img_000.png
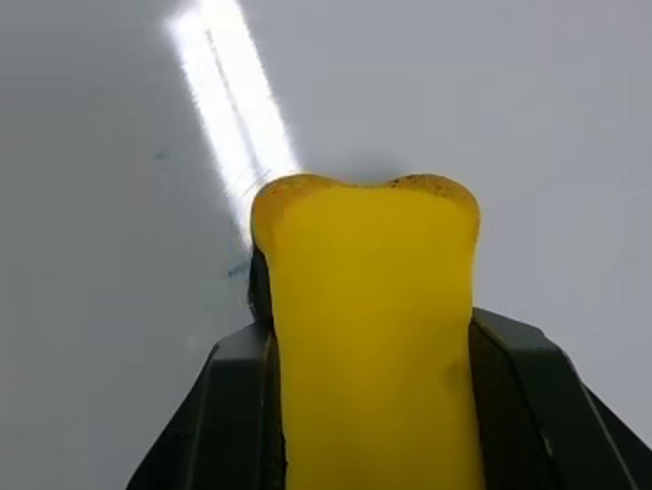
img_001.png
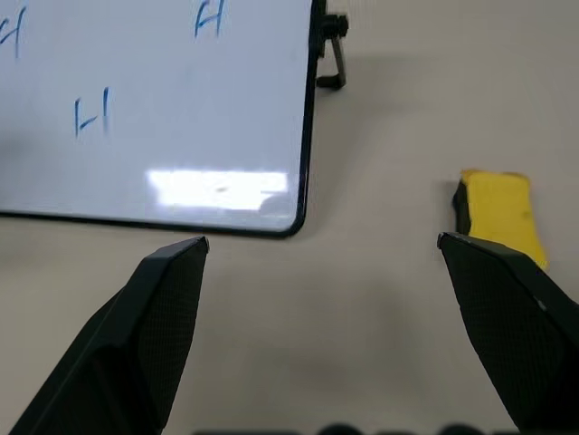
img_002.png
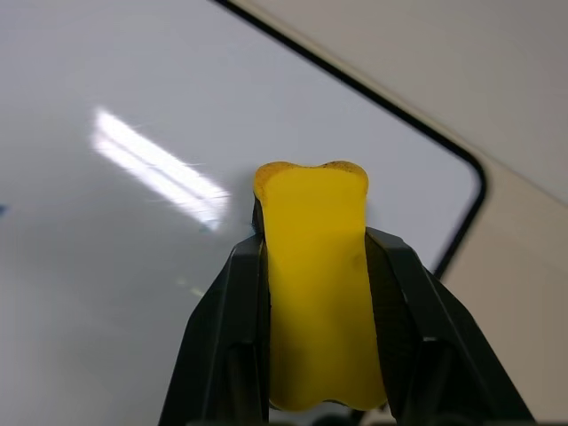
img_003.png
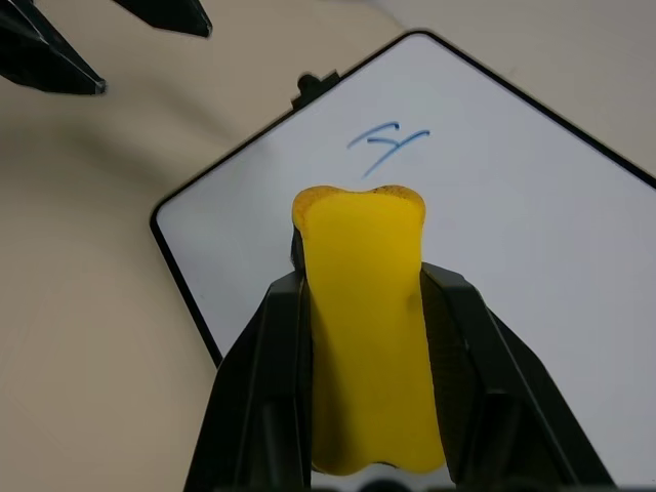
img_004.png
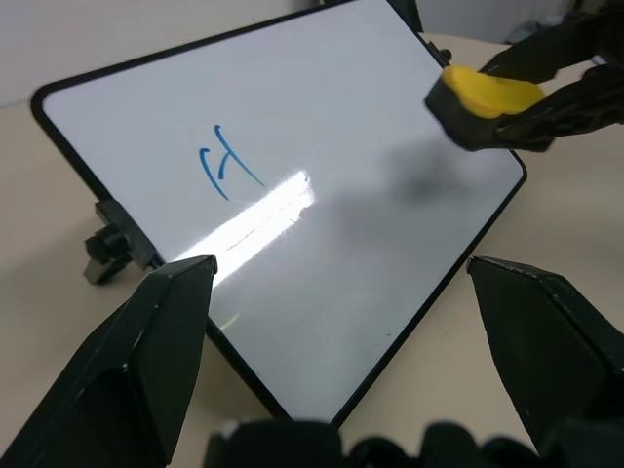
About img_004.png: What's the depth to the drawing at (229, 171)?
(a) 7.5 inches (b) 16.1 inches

(a)

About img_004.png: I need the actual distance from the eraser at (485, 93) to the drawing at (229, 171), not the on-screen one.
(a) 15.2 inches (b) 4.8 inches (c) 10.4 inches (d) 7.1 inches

(b)

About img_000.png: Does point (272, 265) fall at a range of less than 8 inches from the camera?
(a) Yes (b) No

(a)

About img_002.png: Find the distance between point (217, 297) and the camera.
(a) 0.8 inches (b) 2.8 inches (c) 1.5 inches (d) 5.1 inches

(b)

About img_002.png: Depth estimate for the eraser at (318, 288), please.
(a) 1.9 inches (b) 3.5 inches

(b)

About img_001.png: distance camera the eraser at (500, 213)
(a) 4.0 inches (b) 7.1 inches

(b)

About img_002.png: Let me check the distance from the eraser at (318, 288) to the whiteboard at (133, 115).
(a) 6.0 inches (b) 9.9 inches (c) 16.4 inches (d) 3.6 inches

(d)

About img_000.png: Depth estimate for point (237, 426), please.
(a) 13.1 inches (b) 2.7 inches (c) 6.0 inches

(b)

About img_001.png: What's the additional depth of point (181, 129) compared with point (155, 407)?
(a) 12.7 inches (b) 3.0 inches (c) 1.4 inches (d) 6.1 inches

(d)

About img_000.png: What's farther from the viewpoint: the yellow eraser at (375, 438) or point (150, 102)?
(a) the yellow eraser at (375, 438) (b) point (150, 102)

(b)

